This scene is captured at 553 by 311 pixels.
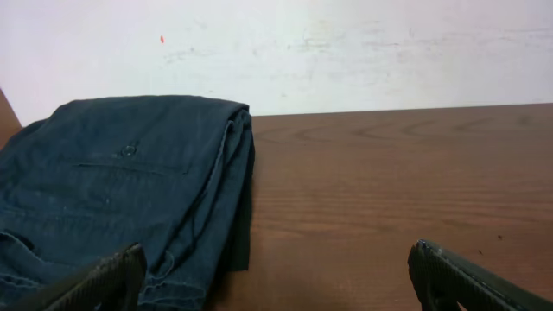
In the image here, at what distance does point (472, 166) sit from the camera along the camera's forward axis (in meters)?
0.42

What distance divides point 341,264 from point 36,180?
12.21 inches

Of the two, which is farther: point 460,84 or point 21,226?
point 460,84

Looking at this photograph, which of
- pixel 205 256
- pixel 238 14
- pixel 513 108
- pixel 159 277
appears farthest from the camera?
pixel 513 108

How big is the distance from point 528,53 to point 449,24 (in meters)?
0.19

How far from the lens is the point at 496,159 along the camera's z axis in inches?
17.31

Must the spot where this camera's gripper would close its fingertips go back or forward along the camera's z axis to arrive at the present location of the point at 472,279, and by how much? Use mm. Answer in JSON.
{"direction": "back", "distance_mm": 27}

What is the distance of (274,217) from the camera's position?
0.34 metres

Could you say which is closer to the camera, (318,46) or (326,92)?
(318,46)

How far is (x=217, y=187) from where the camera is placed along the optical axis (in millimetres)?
268

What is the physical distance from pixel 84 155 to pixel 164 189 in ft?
0.35

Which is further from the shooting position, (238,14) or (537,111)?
(537,111)

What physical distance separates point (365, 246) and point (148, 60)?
0.52m

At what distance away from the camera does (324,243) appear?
12.10 inches

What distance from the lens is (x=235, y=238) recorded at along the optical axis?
0.30 meters

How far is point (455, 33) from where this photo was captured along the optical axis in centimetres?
54.6

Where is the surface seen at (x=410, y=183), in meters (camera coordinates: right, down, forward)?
(0.184, 0.039, 0.392)

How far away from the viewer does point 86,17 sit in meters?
0.51

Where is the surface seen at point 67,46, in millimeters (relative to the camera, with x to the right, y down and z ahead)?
(-409, -211, 536)

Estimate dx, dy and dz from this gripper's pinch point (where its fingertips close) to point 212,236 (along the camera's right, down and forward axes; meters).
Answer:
(-0.057, 0.036, 0.147)

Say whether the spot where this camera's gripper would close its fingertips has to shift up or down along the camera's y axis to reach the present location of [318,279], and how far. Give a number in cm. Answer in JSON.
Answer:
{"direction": "down", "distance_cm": 8.5}

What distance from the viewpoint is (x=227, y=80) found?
581 mm

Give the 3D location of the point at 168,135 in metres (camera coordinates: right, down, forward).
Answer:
(-0.119, -0.022, 0.299)

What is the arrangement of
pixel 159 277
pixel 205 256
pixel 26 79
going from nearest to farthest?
pixel 159 277 → pixel 205 256 → pixel 26 79

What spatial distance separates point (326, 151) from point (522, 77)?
1.605 feet

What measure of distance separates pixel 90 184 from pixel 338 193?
284 mm

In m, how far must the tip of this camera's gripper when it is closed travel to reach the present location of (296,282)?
0.19
